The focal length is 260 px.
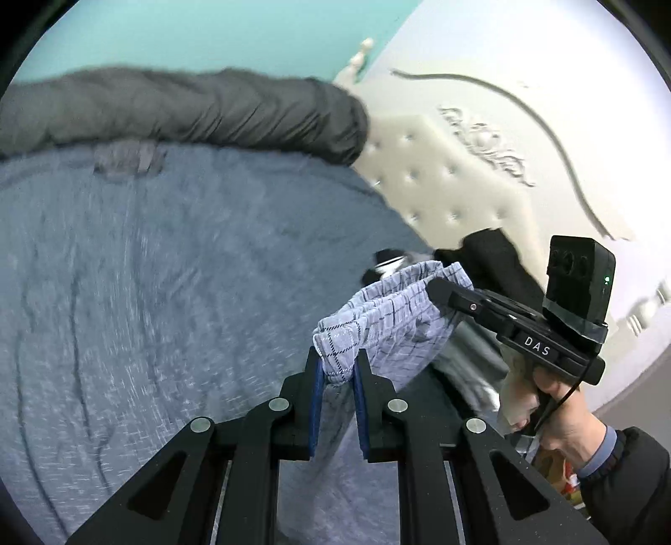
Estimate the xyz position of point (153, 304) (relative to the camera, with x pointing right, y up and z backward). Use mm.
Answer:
(-248, -23, -291)

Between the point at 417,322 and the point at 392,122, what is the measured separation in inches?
33.08

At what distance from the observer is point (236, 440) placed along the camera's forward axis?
0.211ft

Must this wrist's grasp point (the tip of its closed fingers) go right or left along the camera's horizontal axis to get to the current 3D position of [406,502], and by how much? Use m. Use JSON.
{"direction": "right", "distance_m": 0.017}

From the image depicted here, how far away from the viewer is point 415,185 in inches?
29.57

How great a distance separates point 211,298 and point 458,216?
0.656 meters

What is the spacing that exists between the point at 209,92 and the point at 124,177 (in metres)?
0.364

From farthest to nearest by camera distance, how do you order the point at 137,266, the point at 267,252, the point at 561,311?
the point at 267,252 → the point at 137,266 → the point at 561,311

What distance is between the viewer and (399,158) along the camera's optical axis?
2.531 ft

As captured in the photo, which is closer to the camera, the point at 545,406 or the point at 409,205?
the point at 545,406

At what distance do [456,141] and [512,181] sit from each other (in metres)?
0.208

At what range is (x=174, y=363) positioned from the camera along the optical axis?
263 mm

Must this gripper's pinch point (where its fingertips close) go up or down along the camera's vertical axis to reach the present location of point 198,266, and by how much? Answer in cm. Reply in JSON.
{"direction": "up", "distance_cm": 6.7}

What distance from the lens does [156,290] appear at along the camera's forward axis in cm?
30.6

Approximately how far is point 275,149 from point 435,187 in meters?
0.521

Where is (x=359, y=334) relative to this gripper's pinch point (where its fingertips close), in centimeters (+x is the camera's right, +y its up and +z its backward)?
(1.1, 1.1, 0.0)

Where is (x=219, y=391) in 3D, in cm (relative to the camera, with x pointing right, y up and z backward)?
(-14.0, -12.4, -27.3)

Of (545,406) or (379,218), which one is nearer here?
(545,406)

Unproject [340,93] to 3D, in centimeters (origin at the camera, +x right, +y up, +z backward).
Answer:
(1.3, 68.0, -73.6)

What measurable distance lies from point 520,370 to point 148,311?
0.421 meters

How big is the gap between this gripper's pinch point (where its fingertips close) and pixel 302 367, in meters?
0.241

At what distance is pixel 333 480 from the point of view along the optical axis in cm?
25.5

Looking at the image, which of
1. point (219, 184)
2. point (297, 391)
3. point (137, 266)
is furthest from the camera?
point (219, 184)

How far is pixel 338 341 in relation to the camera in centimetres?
12.3

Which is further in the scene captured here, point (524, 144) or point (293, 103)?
point (293, 103)

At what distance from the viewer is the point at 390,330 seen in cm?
15.0

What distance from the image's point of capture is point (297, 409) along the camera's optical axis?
0.264ft
